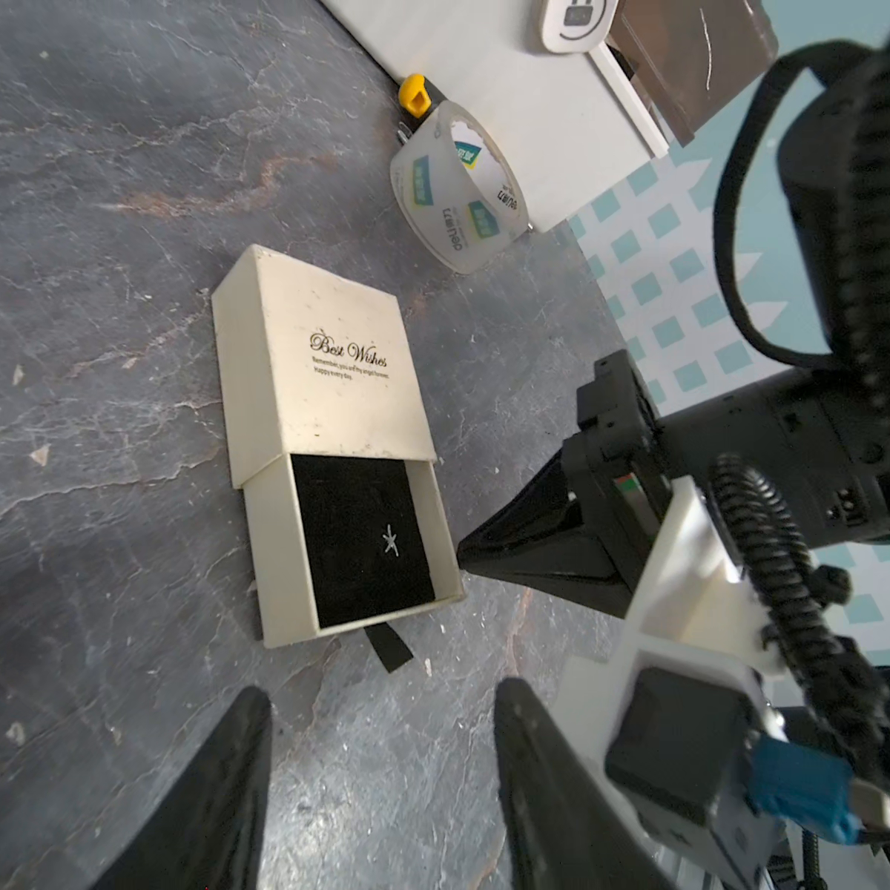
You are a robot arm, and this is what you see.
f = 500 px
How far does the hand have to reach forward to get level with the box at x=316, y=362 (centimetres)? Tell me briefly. Roughly 11.4 cm.
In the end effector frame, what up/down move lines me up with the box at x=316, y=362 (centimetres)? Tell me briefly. Should be 2.6 cm up.
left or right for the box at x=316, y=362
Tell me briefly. From what I can see, left.
